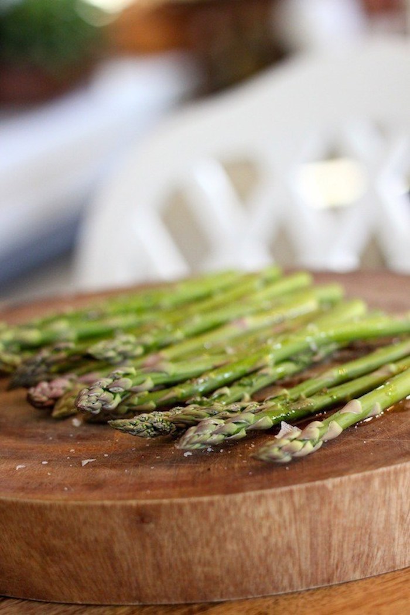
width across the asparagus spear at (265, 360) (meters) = 0.010
